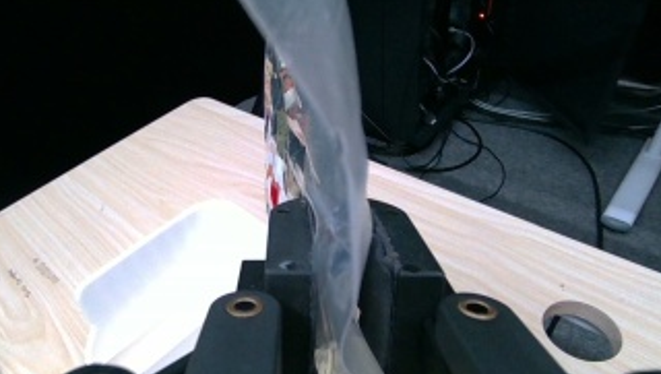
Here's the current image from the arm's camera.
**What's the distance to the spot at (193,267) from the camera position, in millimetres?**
328 mm

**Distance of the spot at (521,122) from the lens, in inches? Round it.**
67 in

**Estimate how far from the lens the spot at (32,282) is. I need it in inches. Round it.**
16 in

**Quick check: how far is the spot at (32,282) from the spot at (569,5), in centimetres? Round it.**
150 cm

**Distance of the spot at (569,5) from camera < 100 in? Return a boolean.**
true

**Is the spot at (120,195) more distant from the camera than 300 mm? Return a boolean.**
true

